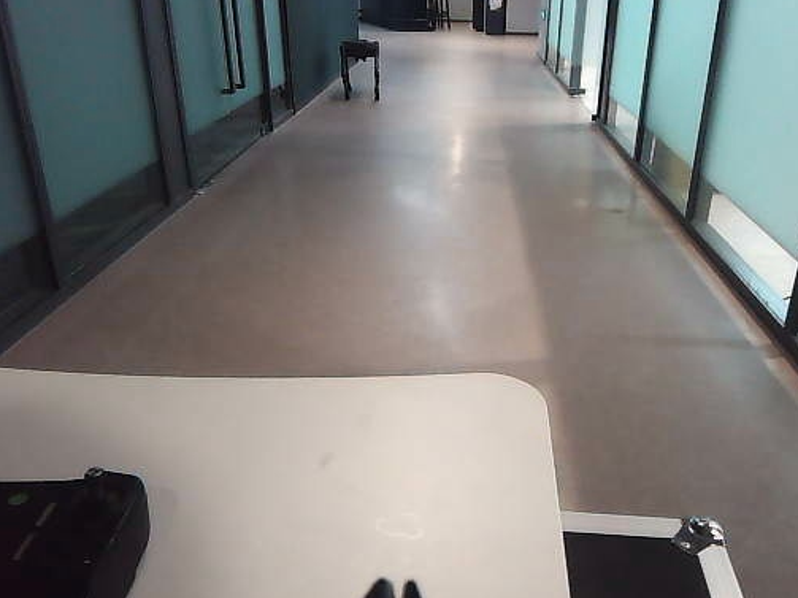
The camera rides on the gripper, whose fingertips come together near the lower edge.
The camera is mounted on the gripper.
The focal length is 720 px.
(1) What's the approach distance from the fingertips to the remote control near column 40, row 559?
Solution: approx. 7.2 inches
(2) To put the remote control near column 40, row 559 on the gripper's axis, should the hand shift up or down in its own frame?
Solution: down
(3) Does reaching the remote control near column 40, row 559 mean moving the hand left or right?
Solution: left
